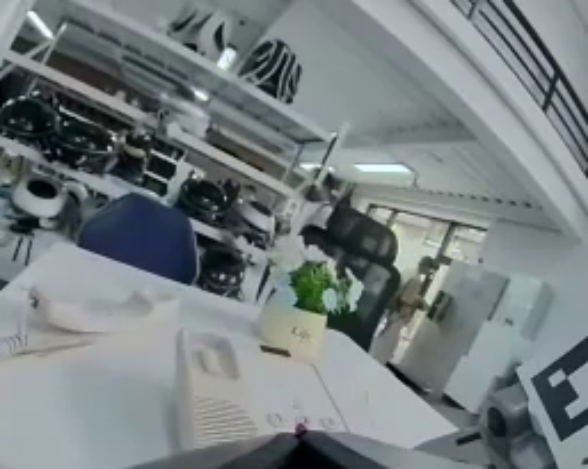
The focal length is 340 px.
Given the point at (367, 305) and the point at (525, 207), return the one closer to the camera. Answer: the point at (367, 305)
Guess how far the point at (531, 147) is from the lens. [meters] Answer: 2.64 m
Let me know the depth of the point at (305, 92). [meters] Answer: 4.17 m
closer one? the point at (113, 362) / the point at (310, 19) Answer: the point at (113, 362)
